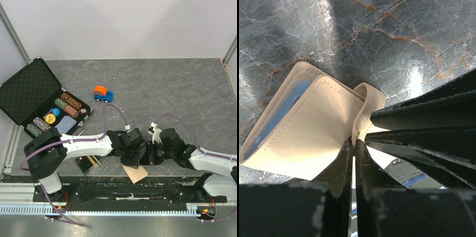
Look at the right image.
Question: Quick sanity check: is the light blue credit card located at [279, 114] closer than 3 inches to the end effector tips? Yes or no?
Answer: Yes.

